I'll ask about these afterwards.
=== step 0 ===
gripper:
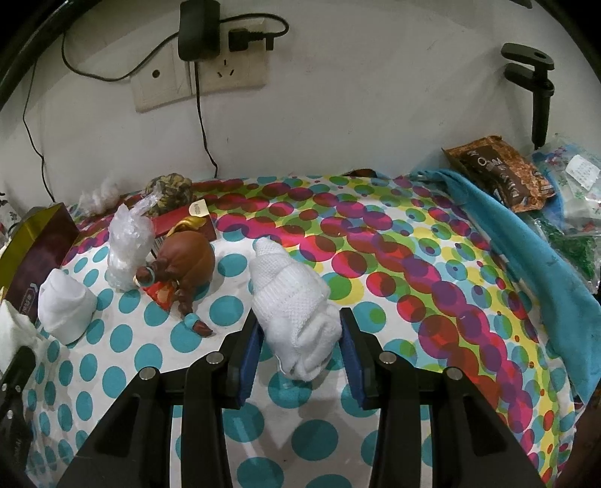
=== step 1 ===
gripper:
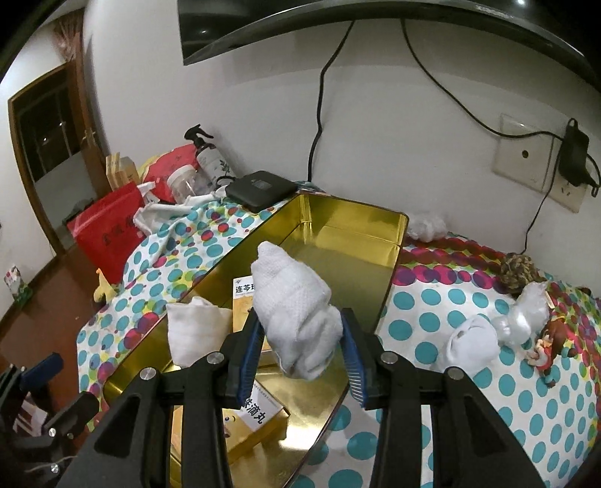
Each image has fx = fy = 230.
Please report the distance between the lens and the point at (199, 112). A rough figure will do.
48 centimeters

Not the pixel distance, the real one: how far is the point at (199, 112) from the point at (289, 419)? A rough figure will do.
65 centimeters

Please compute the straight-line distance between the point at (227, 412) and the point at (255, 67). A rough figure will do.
51 centimeters

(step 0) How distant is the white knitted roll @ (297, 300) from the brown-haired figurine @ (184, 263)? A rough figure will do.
9 centimeters

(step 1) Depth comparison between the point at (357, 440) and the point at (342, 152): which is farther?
the point at (342, 152)

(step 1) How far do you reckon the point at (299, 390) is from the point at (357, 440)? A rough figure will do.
7 centimeters

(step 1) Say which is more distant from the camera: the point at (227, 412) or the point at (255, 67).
the point at (255, 67)

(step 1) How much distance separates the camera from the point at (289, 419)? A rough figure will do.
15 centimeters

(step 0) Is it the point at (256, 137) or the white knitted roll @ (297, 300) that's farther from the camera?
the point at (256, 137)

